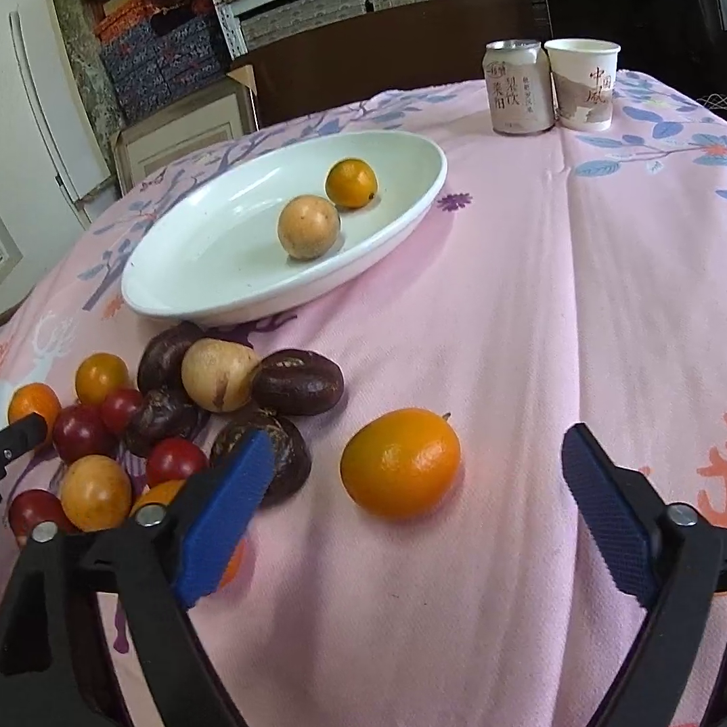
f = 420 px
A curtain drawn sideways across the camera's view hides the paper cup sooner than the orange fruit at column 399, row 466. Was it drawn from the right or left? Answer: Right.
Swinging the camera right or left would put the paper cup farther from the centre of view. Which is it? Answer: Left.
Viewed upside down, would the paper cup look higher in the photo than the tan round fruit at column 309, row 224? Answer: No.
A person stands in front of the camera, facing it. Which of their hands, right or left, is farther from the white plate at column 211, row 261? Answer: Left.
